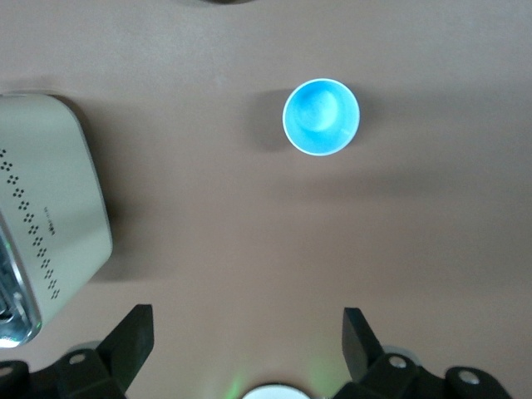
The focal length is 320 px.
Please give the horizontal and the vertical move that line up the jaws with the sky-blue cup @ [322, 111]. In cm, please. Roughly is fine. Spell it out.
Eight centimetres right, fifteen centimetres up.

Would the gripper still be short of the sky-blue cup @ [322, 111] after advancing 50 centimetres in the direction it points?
Nope.

